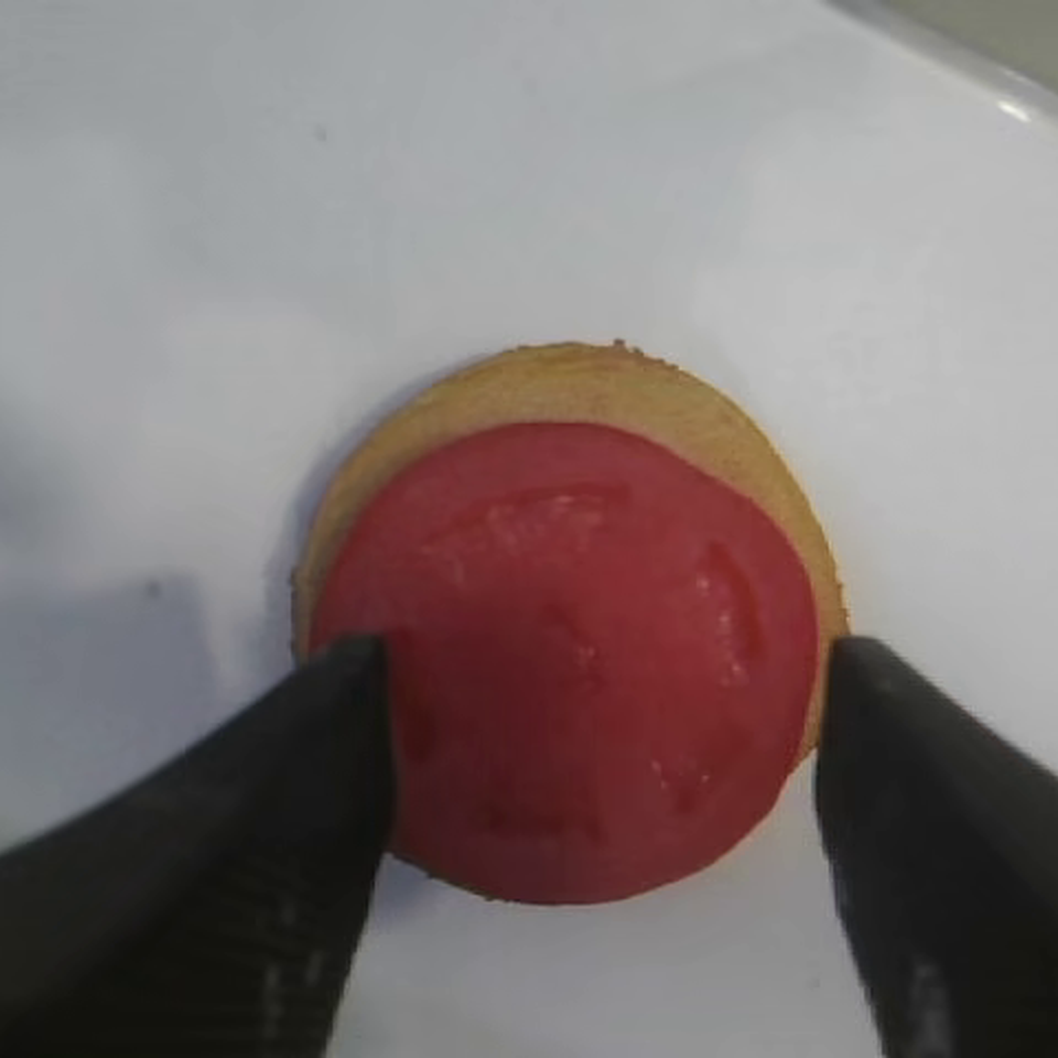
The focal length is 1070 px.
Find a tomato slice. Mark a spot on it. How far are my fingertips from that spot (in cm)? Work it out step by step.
Where the fingertips would meet: at (610, 716), depth: about 12.2 cm
Tomato slice: at (596, 616), depth: about 17.5 cm
Ahead = object depth - fingertip depth = 17.5 - 12.2 = 5.3 cm
Right of the fingertips: about -0.3 cm
Down from the fingertips: about -0.6 cm
Total distance = sqrt(ahead^2 + right^2 + down^2) = sqrt(5.3^2 + (-0.3)^2 + (-0.6)^2) = 5.3 cm
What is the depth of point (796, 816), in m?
0.210
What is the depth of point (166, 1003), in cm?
6.4
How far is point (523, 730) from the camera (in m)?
0.176
